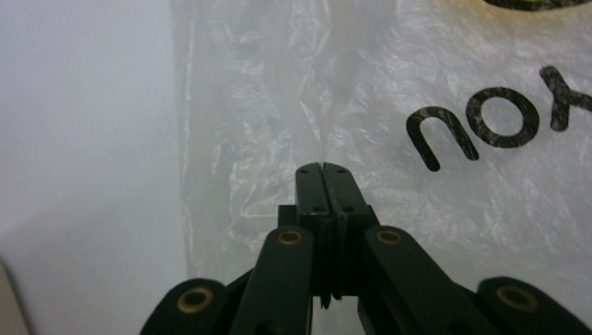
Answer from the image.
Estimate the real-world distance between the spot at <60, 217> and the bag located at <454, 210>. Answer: 179 millimeters
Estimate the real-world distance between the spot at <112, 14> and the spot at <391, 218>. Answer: 200 millimeters
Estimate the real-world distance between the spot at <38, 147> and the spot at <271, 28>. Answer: 140 millimeters
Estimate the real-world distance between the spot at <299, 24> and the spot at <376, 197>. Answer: 102 millimeters
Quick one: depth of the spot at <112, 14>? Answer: 185 millimeters
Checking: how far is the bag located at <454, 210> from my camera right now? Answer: 118 millimeters
